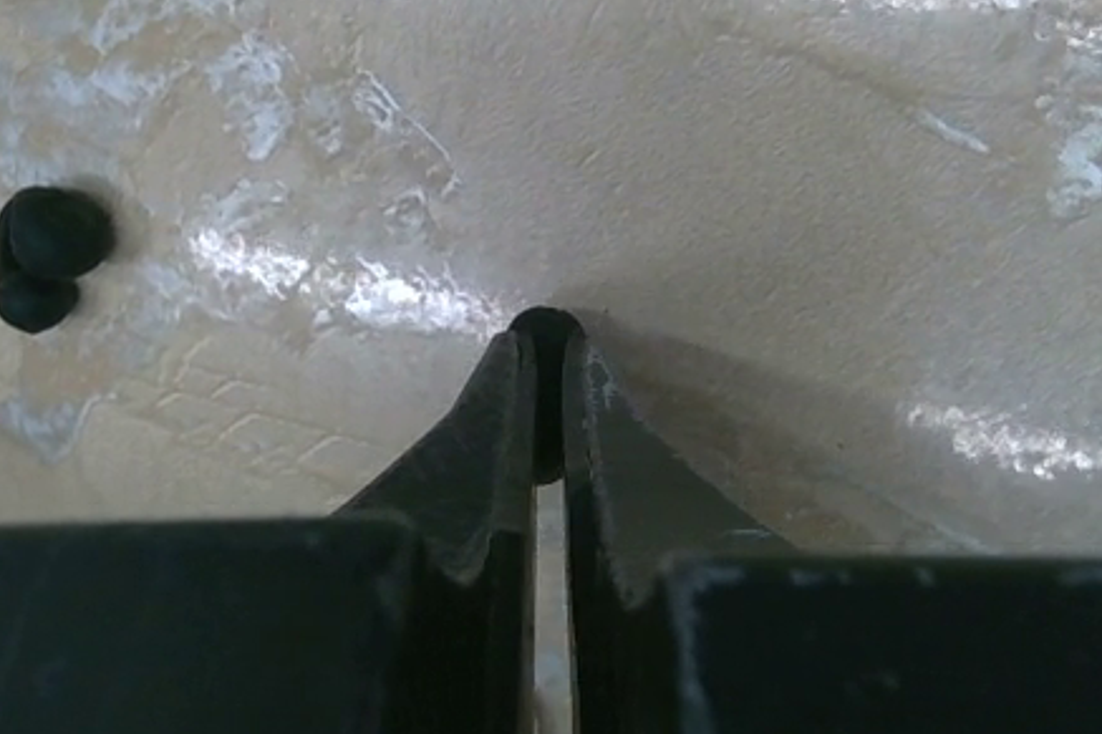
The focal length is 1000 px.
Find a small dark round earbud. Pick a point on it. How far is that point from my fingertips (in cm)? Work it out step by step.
Where the fingertips would meet: pixel (553, 357), depth ≈ 14.9 cm
Small dark round earbud: pixel (64, 235), depth ≈ 17.6 cm
Ahead = object depth − fingertip depth = 17.6 − 14.9 = 2.7 cm
Right of the fingertips ≈ -8.7 cm
Down from the fingertips ≈ -1.8 cm
Total distance = √(ahead² + right² + down²) = √(2.7² + (-8.7)² + (-1.8)²) = 9.3 cm
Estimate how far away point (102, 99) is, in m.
0.181
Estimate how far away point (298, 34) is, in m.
0.169
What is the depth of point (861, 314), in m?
0.152
